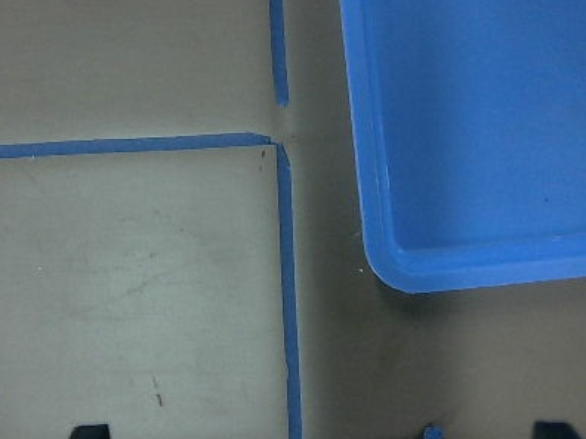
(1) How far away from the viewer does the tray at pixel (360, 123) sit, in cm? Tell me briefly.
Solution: Depth: 47.0 centimeters.
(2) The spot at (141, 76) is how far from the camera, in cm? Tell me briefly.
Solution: About 49.3 centimeters from the camera.
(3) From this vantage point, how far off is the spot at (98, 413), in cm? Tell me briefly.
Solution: Looks like 52.9 centimeters.
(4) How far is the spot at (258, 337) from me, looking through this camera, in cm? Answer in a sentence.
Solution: It's about 52.1 centimeters away.
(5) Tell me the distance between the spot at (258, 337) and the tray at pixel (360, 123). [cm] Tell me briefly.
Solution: Around 17.9 centimeters, point to point.
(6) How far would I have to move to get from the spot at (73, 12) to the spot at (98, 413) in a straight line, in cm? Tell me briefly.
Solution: Approximately 30.2 centimeters.
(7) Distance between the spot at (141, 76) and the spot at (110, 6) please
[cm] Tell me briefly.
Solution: Around 5.5 centimeters.
